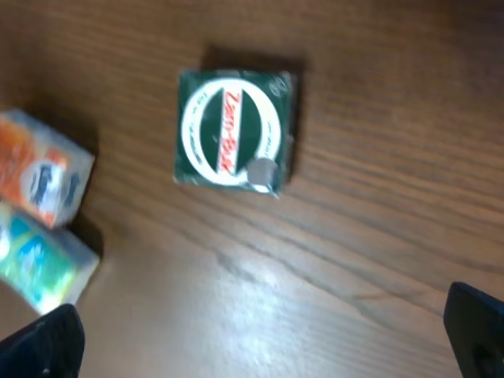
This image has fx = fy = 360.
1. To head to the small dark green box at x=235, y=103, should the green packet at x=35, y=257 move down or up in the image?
Up
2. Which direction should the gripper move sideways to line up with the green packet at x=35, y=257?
Left
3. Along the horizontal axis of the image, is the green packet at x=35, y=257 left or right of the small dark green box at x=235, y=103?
Left
